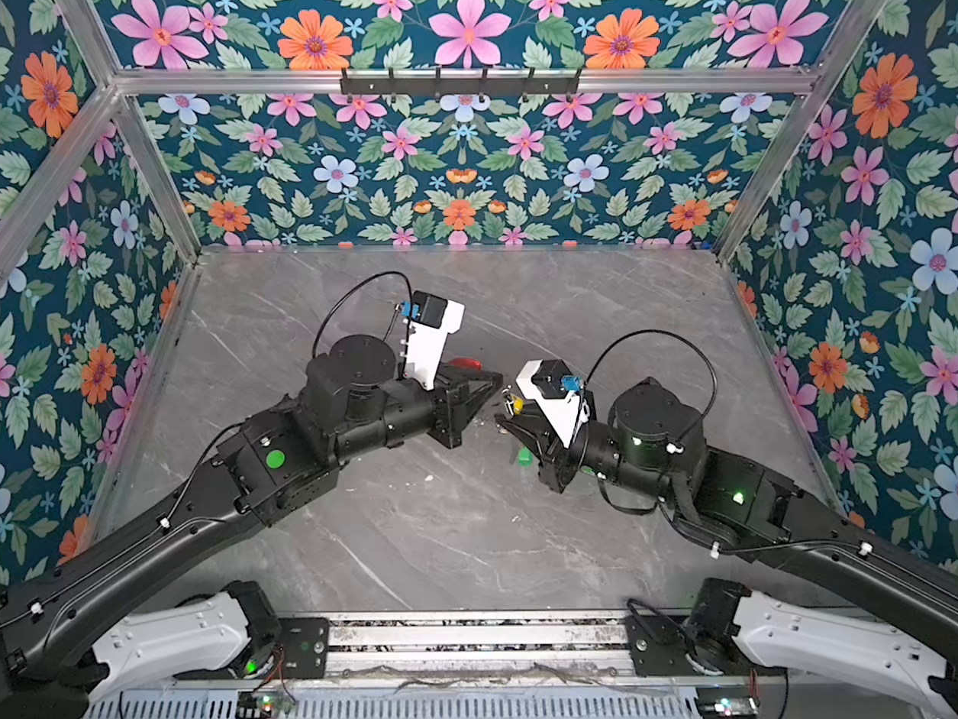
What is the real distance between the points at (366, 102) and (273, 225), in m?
0.368
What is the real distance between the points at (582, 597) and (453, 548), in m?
0.196
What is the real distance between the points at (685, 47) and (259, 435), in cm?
89.5
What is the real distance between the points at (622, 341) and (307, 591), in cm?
60.2
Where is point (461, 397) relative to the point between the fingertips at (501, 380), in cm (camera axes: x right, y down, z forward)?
-4.9, 0.5, -8.4
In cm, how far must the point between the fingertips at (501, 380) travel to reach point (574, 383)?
9.7
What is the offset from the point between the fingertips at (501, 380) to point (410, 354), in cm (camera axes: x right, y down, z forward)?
-9.9, -3.5, -7.0
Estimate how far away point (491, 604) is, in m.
0.795
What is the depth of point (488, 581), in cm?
81.7
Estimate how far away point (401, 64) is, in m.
0.946
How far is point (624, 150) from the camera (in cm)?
108.0
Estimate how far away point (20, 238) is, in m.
0.727
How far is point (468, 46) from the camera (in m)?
0.921
